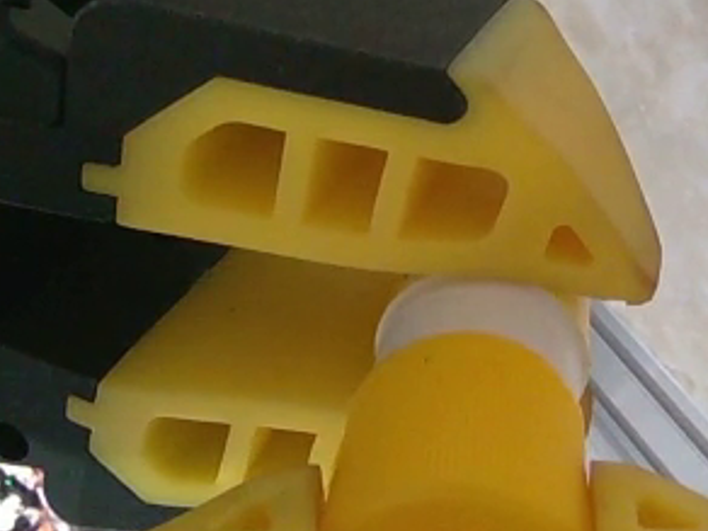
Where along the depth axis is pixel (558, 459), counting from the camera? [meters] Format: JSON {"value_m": 0.085}
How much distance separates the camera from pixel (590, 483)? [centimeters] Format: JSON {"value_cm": 8.9}
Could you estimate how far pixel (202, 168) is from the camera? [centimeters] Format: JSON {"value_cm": 10.3}
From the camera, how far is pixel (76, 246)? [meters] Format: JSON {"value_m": 0.138}
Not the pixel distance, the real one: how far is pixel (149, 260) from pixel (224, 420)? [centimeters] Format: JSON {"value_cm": 2.9}
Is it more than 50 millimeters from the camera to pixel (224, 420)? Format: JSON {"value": true}
